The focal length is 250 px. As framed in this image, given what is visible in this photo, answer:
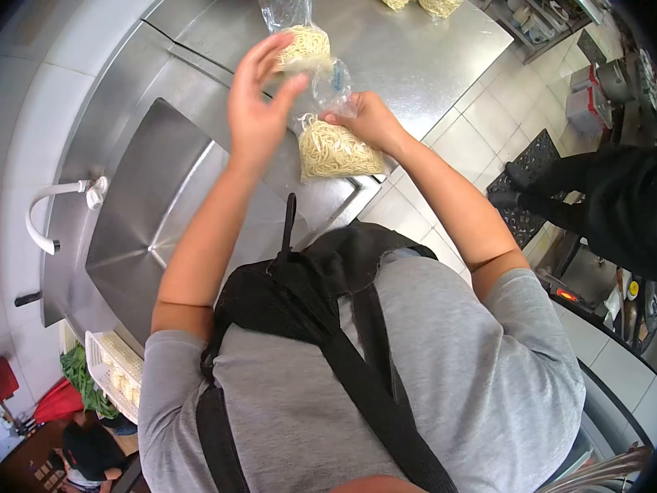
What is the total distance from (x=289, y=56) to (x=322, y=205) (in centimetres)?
27.0

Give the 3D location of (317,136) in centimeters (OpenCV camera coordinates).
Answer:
(-1.5, -15.7, 33.7)

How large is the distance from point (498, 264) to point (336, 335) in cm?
22.9

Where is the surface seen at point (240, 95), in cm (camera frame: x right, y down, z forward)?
(-8.2, -14.5, 20.0)

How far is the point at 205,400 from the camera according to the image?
0.157 metres

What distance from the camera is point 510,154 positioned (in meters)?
1.088

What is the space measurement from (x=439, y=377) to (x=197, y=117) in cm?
57.8

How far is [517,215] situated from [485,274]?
4.156 feet

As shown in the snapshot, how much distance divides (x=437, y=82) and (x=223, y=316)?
50.7 centimetres

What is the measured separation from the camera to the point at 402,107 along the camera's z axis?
1.237 ft

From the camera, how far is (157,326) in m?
0.251

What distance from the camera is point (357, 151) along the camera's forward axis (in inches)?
13.51

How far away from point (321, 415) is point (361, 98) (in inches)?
13.69

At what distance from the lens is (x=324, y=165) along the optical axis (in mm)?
356

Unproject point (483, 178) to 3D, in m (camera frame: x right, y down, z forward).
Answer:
(0.840, -0.373, 1.145)

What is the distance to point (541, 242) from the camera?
1.143 m

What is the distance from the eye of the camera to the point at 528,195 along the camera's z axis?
1109 mm

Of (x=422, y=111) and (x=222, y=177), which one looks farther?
(x=422, y=111)

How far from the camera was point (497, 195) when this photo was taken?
3.764ft
